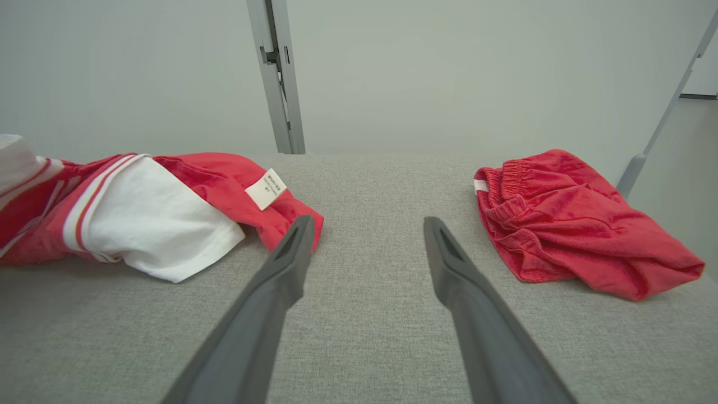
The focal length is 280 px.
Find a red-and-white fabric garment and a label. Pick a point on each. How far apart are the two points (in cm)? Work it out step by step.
Red-and-white fabric garment: pixel (141, 209), depth ≈ 22.6 cm
Label: pixel (267, 188), depth ≈ 24.4 cm
Offset in the image plane ≈ 10.2 cm
Depth offset = 24.4 − 22.6 = 1.8 cm
Distance = √(offset in the image plane² + depth offset²) = √(10.2² + 1.8²) = 10.4 cm
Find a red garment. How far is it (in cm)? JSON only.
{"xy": [567, 230], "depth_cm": 22.4}
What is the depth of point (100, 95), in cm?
68.9
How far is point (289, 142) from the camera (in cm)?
75.5
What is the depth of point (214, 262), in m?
0.236
